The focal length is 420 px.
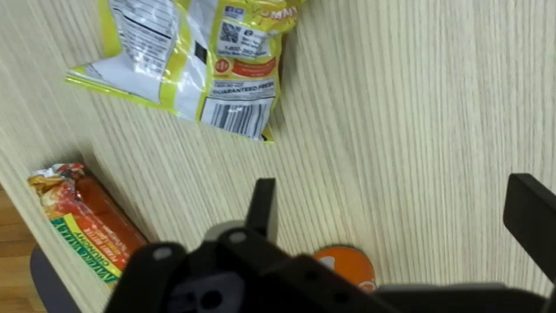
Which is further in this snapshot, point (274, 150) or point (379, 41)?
point (274, 150)

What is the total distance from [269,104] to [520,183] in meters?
0.15

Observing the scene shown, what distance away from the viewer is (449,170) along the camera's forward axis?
0.977 ft

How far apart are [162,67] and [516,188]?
0.596 ft

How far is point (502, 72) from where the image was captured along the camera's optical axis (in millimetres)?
262

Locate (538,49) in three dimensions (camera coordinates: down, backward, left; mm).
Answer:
(-67, -252, -163)

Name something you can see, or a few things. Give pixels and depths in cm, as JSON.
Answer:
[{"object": "bag", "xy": [201, 28], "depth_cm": 21.6}, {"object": "bar", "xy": [92, 222], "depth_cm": 31.7}]

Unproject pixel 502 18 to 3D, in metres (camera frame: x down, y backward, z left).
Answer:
(-0.084, -0.246, -0.136)

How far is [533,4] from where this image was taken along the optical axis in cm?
24.1

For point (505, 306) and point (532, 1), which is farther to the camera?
point (532, 1)

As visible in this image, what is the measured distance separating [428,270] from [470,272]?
0.03 metres

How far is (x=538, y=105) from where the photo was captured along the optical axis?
0.882ft

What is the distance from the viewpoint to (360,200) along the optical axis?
1.042 ft

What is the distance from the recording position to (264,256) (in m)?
0.10

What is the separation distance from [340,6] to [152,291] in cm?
20.9

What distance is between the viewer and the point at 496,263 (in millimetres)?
332

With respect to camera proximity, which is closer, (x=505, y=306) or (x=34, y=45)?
(x=505, y=306)

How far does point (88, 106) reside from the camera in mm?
304
